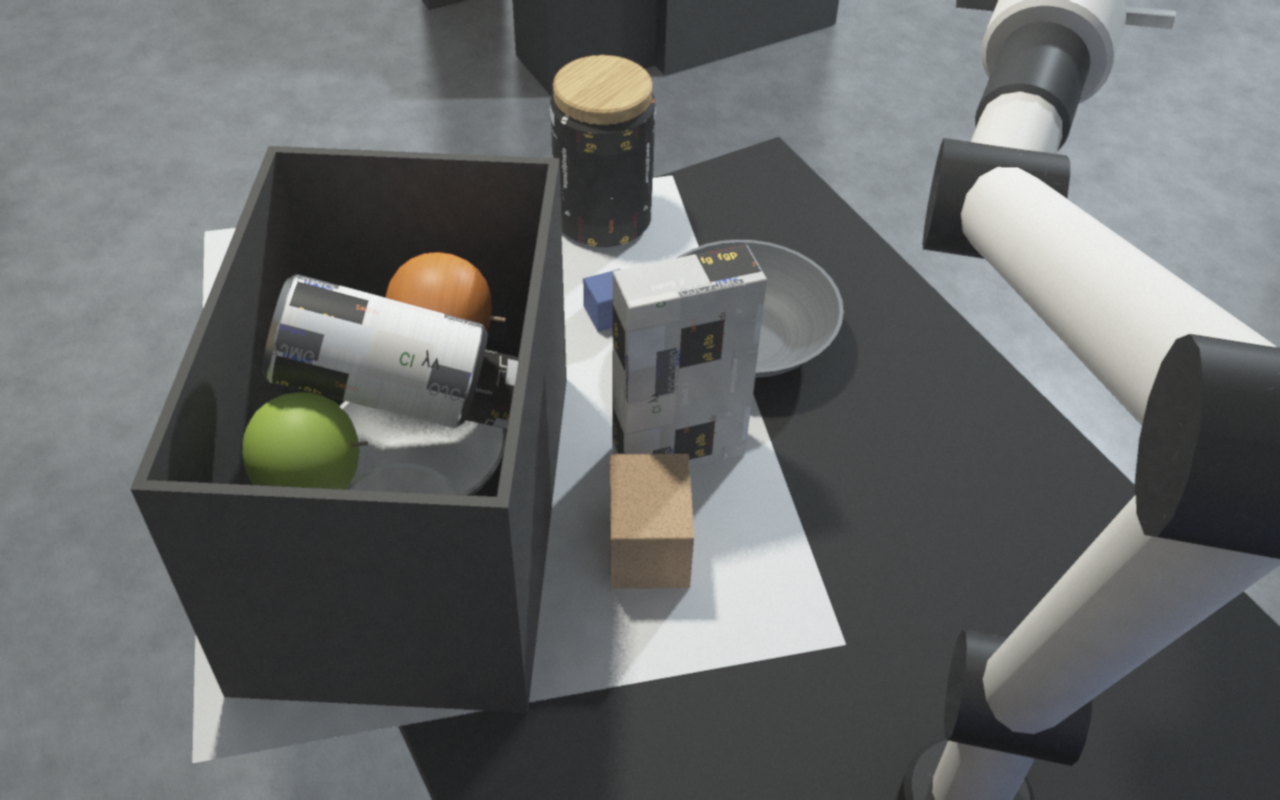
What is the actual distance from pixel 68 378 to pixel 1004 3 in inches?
65.01

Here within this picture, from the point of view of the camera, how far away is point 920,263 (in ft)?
7.172

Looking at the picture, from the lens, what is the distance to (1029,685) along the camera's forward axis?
57.9 cm

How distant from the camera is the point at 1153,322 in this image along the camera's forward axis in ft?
1.373

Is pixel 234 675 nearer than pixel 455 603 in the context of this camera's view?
No

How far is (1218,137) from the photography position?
244.8cm

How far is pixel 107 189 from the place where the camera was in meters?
2.281

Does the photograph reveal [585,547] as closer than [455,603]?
No

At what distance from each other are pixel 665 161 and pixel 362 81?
25.47 inches

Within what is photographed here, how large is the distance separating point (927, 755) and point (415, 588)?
0.327 m

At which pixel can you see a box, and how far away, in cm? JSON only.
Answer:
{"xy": [686, 354], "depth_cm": 87.4}

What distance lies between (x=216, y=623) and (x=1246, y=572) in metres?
0.586

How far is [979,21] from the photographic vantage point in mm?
2714

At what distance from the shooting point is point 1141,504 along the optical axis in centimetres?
37.8

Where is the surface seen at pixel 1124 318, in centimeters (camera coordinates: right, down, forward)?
(16.6, -2.8, 43.6)

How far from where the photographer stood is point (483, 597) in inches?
28.76

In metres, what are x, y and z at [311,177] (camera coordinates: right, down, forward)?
(-0.228, -0.155, 0.882)

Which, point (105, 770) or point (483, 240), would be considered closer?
point (483, 240)
